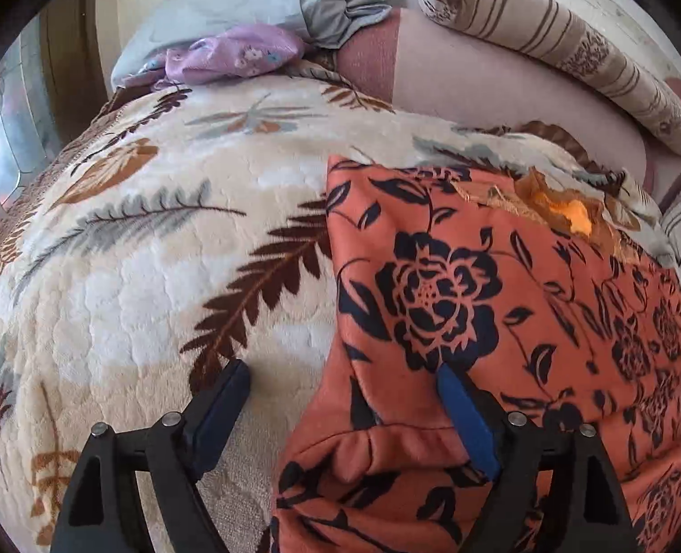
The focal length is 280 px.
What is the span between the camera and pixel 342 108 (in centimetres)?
30.4

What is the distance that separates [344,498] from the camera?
0.227 ft

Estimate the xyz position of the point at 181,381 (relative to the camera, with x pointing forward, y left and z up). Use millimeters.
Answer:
(100, 70, -45)

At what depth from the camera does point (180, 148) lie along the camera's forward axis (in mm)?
222

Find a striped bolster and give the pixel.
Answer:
[580,47]

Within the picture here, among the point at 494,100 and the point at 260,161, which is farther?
the point at 494,100

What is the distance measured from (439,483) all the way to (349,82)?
46.3cm

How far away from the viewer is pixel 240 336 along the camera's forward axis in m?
0.118

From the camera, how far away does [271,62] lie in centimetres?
29.9

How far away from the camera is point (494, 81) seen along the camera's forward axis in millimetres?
304

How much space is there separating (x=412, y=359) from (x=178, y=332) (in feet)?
0.353

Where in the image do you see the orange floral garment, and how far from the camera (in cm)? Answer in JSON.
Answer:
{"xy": [499, 304], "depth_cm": 11.9}

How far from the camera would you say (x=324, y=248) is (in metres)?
0.154

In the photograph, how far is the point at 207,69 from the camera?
0.273 metres

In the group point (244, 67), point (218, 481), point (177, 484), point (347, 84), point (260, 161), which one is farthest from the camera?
point (347, 84)

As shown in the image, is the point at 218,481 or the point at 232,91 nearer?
the point at 218,481

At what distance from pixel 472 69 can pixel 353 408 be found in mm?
472

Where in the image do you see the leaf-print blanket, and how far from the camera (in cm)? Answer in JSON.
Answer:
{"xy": [154, 259], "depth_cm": 13.9}

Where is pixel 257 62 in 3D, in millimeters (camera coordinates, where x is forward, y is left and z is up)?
(292, 118, 305)

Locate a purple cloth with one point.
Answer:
(239, 56)

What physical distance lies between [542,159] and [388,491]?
1.455 ft
